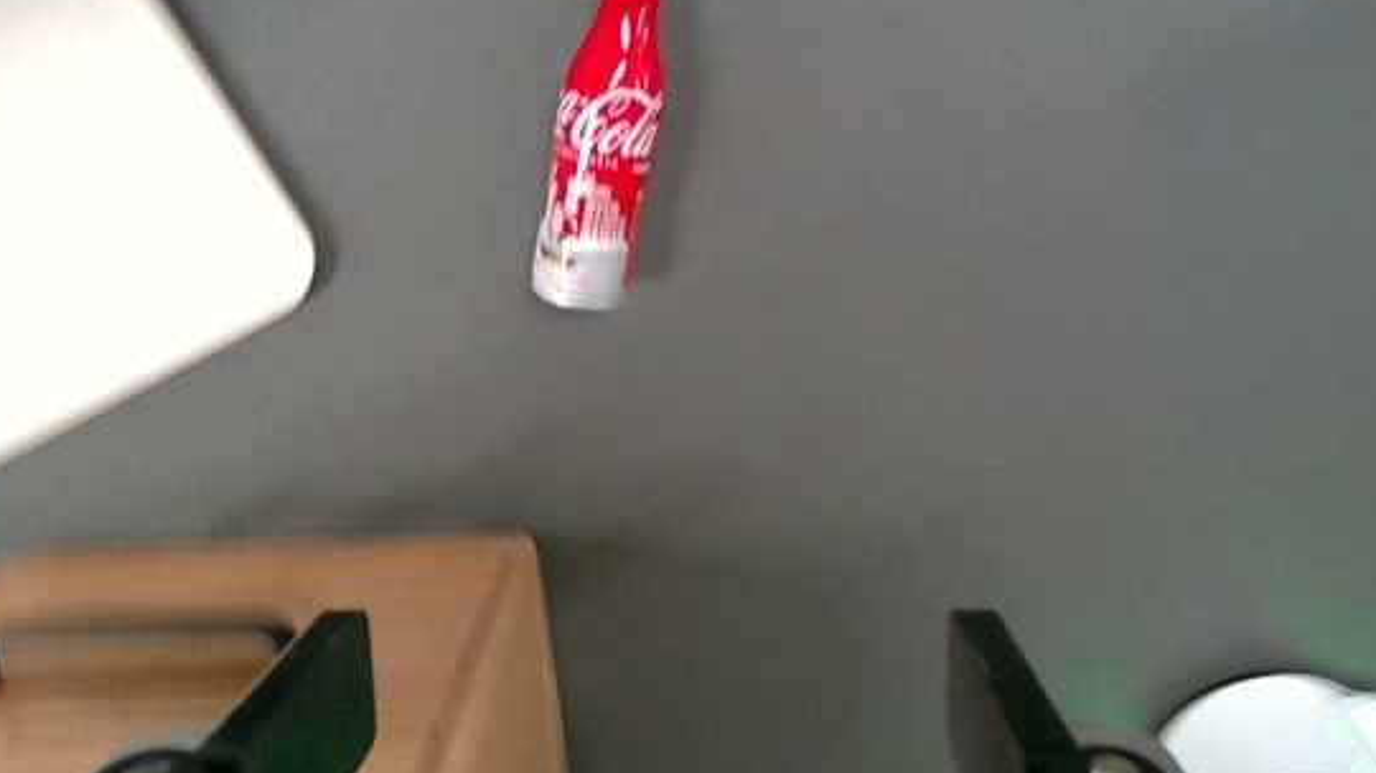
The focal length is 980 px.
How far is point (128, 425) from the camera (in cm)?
58.0
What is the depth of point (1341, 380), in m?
0.580
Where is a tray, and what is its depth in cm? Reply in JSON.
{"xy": [39, 169], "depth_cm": 52.9}
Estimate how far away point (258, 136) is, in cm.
52.7
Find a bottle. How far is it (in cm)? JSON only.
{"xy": [596, 138], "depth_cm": 47.1}
